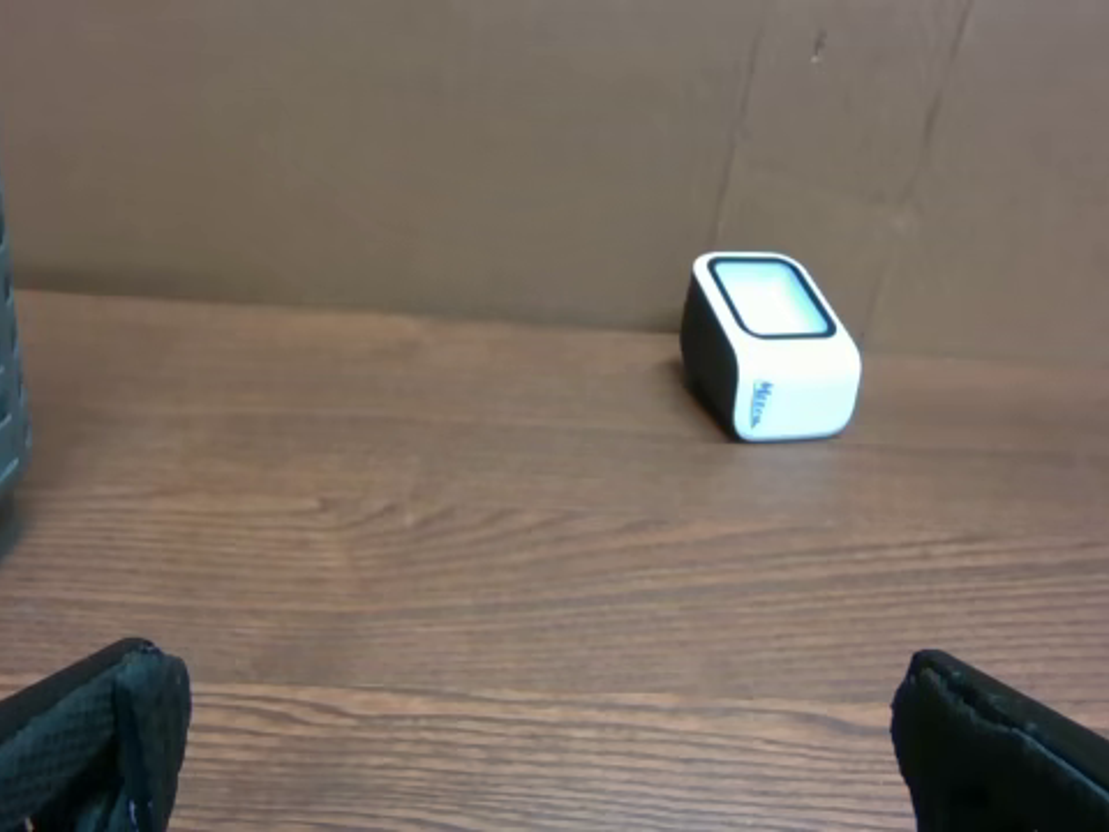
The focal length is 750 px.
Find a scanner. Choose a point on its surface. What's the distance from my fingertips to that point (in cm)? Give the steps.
Where the fingertips would meet: pixel (526, 683), depth: about 9.5 cm
Scanner: pixel (775, 345), depth: about 47.1 cm
Forward = object depth - fingertip depth = 47.1 - 9.5 = 37.6 cm
Right of the fingertips: about 15.2 cm
Down from the fingertips: about -7.9 cm
Distance = sqrt(forward^2 + right^2 + down^2) = sqrt(37.6^2 + 15.2^2 + (-7.9)^2) = 41.3 cm
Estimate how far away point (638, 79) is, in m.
0.543
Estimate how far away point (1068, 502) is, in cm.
45.6
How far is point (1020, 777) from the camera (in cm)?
7.2
